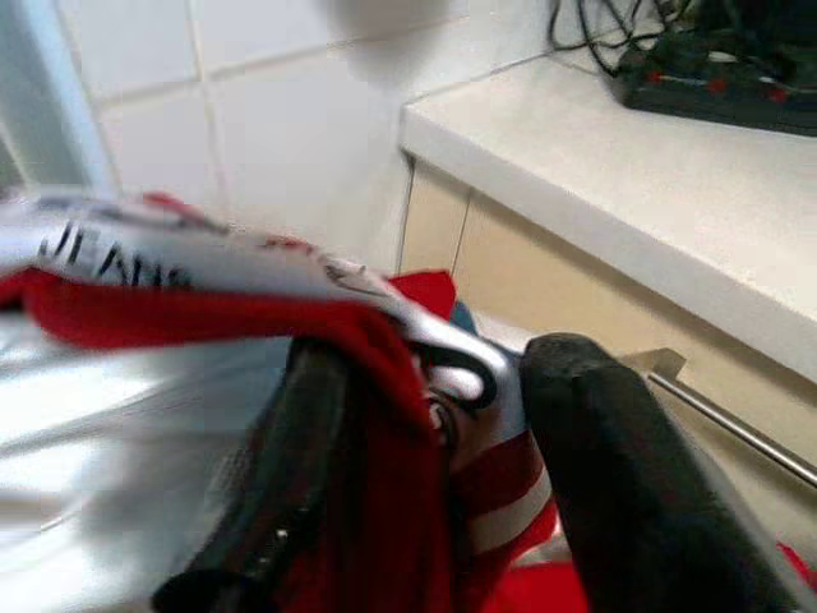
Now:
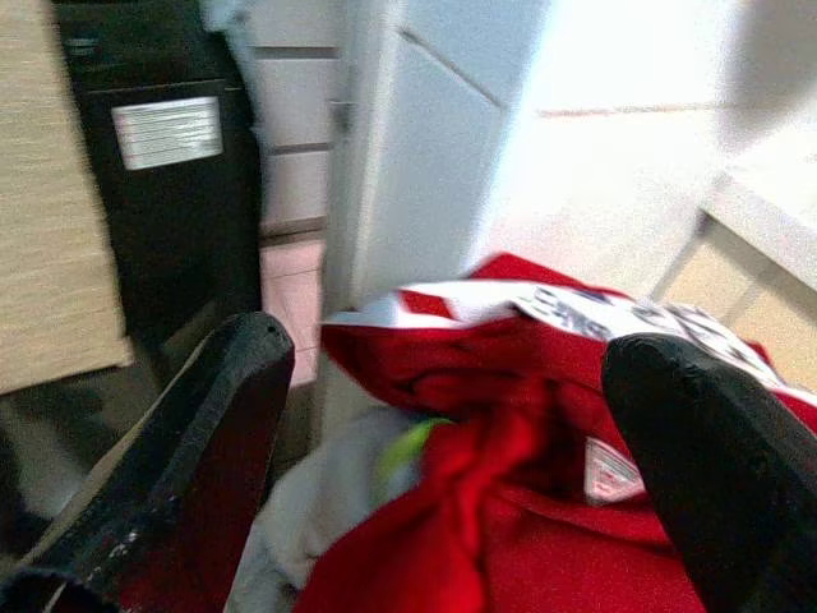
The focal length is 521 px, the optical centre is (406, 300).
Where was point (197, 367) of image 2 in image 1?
on the gripper
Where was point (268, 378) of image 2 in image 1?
on the gripper
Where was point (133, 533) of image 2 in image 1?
on the gripper
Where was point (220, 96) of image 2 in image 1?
out of view
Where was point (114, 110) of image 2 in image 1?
out of view
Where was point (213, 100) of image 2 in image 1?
out of view
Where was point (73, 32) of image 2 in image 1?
out of view
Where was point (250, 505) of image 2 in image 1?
on the gripper
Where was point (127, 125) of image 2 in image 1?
out of view
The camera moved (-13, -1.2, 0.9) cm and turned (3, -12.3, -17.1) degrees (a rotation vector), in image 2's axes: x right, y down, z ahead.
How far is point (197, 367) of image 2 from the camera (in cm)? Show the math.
Match in image 1: it moves with the camera, so can't triangulate
Estimated depth ≈ 7.6 cm
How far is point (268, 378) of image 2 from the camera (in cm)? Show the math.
Match in image 1: it moves with the camera, so can't triangulate
Estimated depth ≈ 8.8 cm
